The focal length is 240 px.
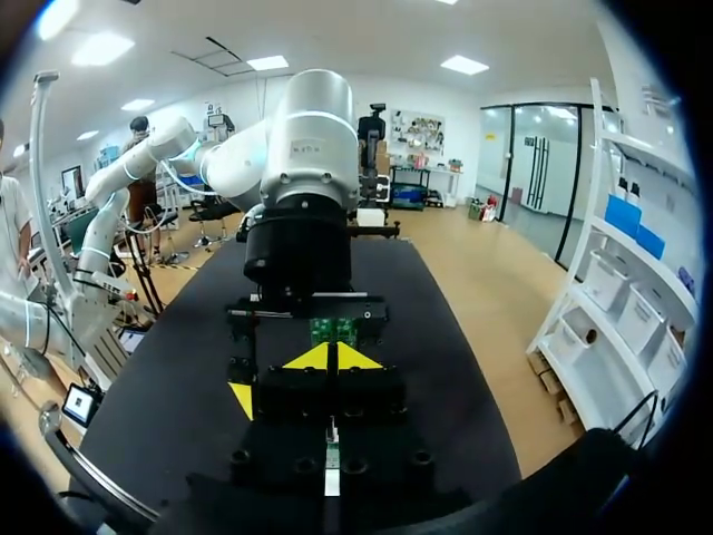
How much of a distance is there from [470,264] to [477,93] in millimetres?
3818

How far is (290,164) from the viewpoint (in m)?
0.181

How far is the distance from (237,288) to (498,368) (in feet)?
4.724

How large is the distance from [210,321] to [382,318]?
0.422 metres

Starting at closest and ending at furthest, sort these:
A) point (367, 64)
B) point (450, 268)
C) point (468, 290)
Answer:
point (468, 290) < point (450, 268) < point (367, 64)

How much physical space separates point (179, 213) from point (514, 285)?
5.450 metres

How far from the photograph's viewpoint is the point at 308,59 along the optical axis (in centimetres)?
281.0

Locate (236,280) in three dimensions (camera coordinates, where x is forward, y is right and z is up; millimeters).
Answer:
(587, -282, -55)

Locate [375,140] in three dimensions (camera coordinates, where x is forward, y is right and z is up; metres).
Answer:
(2.166, 0.348, 1.211)

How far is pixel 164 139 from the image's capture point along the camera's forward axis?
0.399 m

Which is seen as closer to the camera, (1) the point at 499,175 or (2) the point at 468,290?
(2) the point at 468,290

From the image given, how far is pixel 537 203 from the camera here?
2.710m

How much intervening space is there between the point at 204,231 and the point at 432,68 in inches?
177.19

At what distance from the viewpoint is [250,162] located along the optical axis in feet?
0.827

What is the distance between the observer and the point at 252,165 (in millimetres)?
253

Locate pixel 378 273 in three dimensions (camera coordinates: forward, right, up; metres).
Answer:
(0.630, 0.098, -0.037)

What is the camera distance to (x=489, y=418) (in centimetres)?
24.4

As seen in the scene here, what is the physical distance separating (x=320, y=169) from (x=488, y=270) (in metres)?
2.437

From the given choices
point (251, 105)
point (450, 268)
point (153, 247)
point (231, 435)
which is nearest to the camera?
point (231, 435)

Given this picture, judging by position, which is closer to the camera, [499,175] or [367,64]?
[367,64]

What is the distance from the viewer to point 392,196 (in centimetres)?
382.2

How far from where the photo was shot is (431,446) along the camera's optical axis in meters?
0.226

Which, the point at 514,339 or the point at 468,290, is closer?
the point at 514,339
